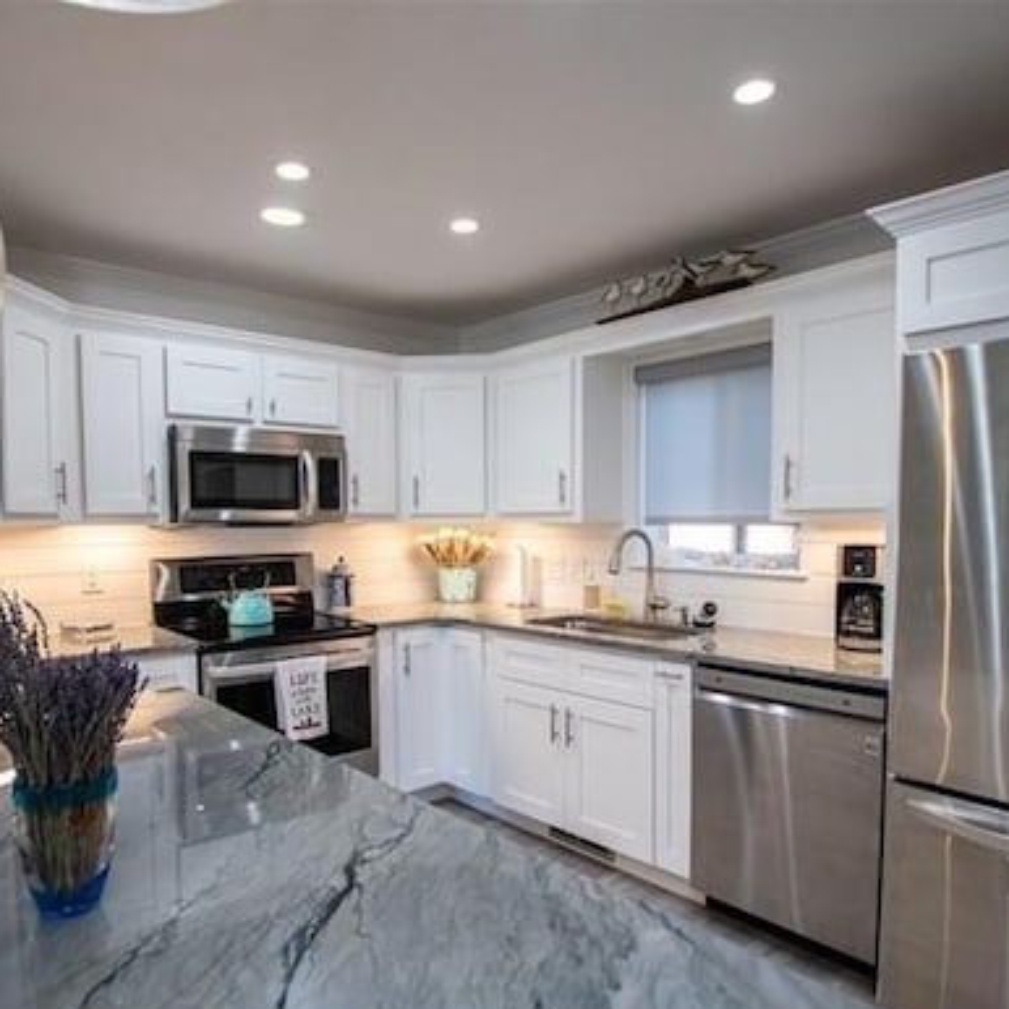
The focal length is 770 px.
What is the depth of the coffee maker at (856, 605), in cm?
266.4
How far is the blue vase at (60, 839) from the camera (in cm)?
92.6
